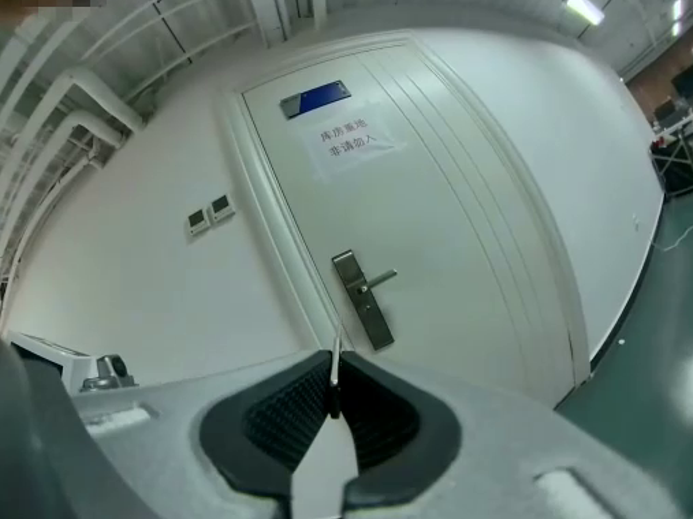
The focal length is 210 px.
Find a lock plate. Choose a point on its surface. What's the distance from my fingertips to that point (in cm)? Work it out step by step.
Where the fingertips would meet: pixel (325, 344), depth ≈ 10.7 cm
Lock plate: pixel (364, 302), depth ≈ 62.3 cm
Forward = object depth - fingertip depth = 62.3 - 10.7 = 51.6 cm
Right of the fingertips ≈ 8.8 cm
Down from the fingertips ≈ 11.8 cm
Total distance = √(forward² + right² + down²) = √(51.6² + 8.8² + 11.8²) = 53.7 cm
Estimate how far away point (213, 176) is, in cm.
69.0
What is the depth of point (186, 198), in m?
0.68
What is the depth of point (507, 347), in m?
0.59
